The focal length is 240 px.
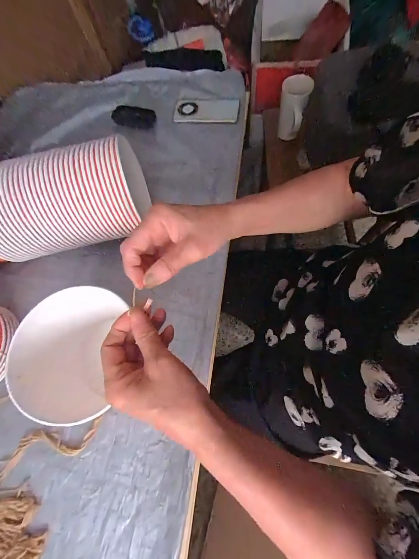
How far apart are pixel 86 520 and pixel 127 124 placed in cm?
74.8

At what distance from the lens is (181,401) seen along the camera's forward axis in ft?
0.68

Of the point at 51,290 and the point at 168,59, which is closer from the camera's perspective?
the point at 51,290

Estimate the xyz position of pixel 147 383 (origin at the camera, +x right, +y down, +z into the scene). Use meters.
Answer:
(-0.055, 0.092, 0.210)

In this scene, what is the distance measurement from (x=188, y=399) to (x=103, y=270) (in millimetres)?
344

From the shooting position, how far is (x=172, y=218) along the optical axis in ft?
0.79

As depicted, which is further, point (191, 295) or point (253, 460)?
point (191, 295)

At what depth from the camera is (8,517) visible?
34.4cm

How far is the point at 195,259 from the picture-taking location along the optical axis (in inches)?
9.71

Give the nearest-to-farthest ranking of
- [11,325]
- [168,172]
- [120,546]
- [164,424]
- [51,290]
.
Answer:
1. [164,424]
2. [120,546]
3. [11,325]
4. [51,290]
5. [168,172]

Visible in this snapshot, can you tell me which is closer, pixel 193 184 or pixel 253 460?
pixel 253 460

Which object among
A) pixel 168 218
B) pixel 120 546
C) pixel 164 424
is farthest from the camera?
pixel 120 546

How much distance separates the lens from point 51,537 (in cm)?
33.5

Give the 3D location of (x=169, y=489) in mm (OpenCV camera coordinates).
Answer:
(-57, 299, 338)

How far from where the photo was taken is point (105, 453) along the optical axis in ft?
1.19

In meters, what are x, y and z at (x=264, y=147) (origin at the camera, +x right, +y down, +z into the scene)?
(0.188, -0.453, 0.813)

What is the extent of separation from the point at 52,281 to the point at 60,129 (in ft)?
1.29

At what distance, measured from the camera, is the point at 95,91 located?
0.63 metres

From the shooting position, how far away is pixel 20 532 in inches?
13.25

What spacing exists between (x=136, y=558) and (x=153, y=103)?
852mm

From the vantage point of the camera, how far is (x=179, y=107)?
579mm

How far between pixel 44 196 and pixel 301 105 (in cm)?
69.8

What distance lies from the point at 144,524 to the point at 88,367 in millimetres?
231
